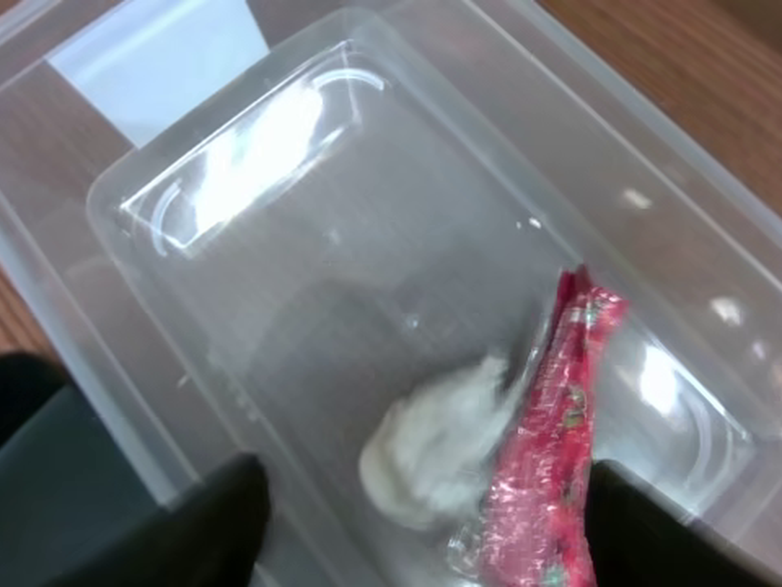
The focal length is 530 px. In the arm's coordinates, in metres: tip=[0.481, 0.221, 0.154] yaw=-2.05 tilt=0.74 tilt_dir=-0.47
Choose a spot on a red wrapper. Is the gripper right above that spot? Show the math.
Red wrapper: at (533, 548)
Going straight down, the gripper lands at: (428, 465)
Offset right in the picture ≈ 0.038 m
Offset up in the picture ≈ -0.028 m
Picture right, in the arm's axes = (cos(yaw), sin(yaw)) = (cos(-2.05), sin(-2.05)) = (-0.461, -0.887)
Picture up, in the arm's axes = (-sin(yaw), cos(yaw)) = (0.887, -0.461)
Move = offset right × picture right + offset up × picture up = 0.038 × (-0.461, -0.887) + (-0.028) × (0.887, -0.461) = (-0.042, -0.021) m
Target = tip + move = (0.481, 0.221) + (-0.042, -0.021) = (0.439, 0.200) m
Distance to move = √((-0.042)² + (-0.021)²) = 0.047 m
Lined up (within 0.02 m)? 0.047 ≥ 0.02, so no
